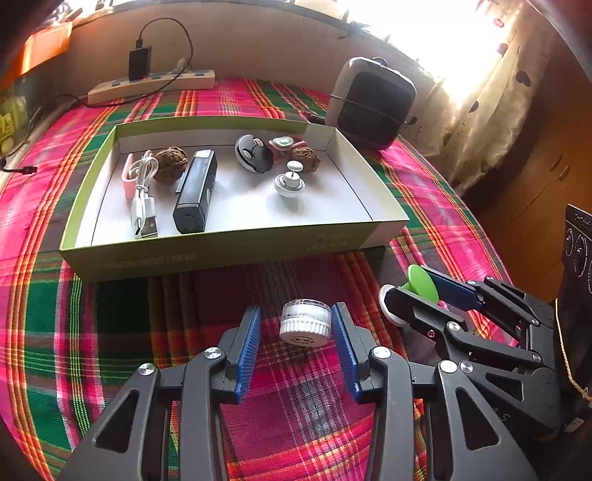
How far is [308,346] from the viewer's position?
0.119 meters

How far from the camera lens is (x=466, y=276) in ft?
0.725

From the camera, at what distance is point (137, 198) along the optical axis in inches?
4.81

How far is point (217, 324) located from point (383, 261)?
0.466 ft

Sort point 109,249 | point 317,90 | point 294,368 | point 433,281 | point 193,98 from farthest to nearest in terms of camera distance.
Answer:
point 317,90, point 193,98, point 433,281, point 294,368, point 109,249

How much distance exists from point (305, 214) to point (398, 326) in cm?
11.6

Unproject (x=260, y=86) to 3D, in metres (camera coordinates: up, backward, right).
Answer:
(0.356, -0.394, -0.076)

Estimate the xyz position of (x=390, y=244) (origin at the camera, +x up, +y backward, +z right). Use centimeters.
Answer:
(0.7, -20.3, 9.0)

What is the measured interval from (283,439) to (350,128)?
0.351 m

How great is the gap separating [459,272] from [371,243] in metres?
0.140

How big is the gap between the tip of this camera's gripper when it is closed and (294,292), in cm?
1.7

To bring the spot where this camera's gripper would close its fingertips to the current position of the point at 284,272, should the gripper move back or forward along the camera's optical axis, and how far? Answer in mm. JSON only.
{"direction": "forward", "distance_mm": 21}

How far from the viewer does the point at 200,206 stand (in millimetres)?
126

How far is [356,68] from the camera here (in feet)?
0.733

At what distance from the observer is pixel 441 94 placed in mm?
519

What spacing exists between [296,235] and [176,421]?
126mm

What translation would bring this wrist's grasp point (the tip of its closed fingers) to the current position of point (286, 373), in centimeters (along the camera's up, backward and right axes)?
(-3.3, 1.6, -0.5)

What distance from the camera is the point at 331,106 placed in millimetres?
276

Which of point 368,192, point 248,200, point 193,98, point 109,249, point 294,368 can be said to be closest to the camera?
point 109,249

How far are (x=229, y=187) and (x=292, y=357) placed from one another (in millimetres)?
139

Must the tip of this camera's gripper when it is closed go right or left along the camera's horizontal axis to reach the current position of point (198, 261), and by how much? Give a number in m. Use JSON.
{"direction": "left", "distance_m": 0.056}

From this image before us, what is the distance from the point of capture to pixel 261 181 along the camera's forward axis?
0.196 m

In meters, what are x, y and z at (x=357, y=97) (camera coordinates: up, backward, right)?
(0.209, -0.252, 0.083)

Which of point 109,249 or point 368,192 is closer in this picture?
point 109,249

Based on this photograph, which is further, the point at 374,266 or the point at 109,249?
the point at 374,266

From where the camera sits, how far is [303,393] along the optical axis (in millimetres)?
109
